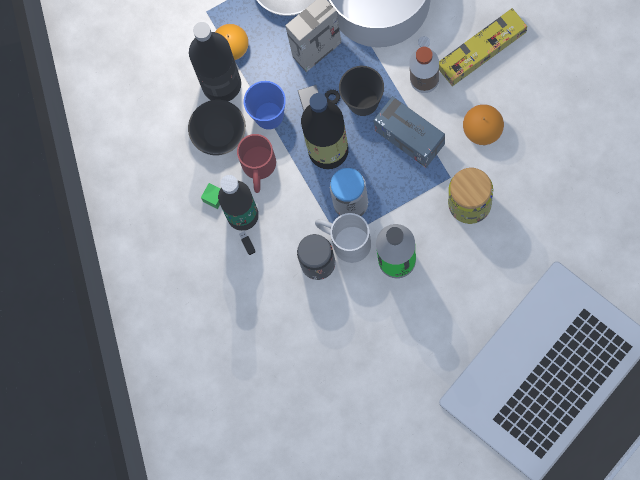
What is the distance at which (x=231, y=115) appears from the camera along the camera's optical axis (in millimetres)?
3435

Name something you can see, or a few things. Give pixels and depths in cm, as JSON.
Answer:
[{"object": "cup", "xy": [265, 104], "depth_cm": 344.2}]

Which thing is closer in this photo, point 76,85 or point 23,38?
point 23,38

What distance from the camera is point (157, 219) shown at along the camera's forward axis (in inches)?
134.26

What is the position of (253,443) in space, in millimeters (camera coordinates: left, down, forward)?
(120, 368, 3304)

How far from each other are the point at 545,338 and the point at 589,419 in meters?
0.166

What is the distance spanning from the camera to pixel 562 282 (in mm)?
3324

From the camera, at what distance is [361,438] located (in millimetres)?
3293

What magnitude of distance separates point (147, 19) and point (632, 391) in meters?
1.156

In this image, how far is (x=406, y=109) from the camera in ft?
10.997

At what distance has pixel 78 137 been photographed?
345.7cm

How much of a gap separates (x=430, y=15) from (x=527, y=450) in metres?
0.844

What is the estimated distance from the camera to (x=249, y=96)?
3375 millimetres

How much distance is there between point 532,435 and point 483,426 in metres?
0.089

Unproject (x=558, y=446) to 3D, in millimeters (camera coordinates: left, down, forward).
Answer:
(-425, 368, 3256)

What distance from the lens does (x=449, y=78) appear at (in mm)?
3408
